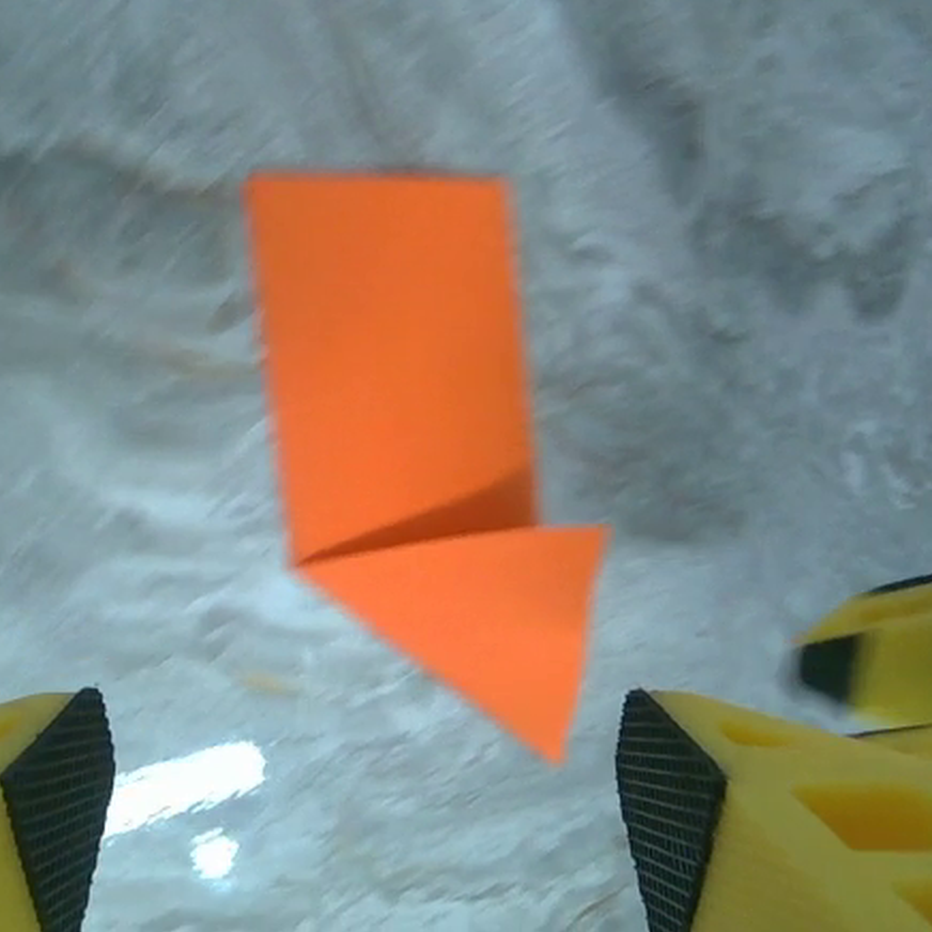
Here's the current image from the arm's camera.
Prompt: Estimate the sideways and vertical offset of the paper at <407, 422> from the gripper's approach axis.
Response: 1.2 centimetres to the right / 3.1 centimetres down

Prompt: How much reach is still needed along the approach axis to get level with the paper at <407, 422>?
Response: 14.6 centimetres

